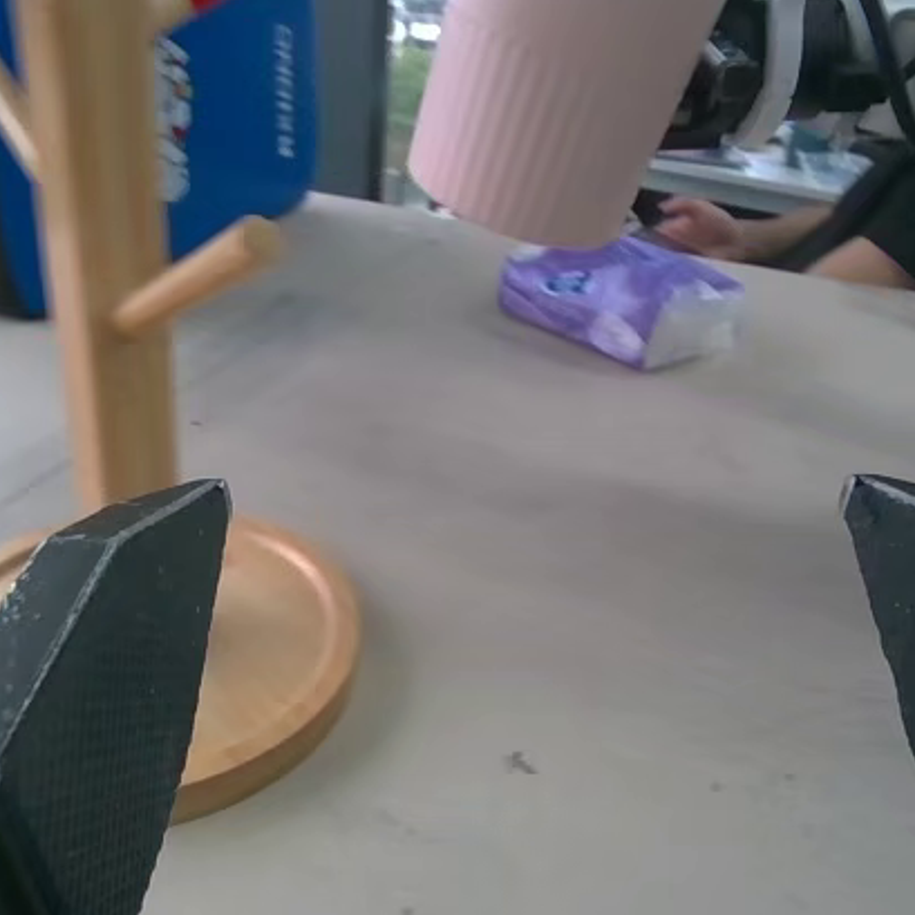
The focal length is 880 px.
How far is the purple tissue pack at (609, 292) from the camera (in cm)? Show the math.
True span ≈ 14.4 cm
Edge pixels: (508, 257), (729, 335)
Span in the image = √((729 - 508)² + (335 - 257)²) = 234 px
Distance = focal length · true span / span in the image = 880 · 14.4 / 234 = 54.2 cm
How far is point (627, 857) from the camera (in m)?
0.21
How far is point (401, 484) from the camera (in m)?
0.36
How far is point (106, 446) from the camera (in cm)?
20.8
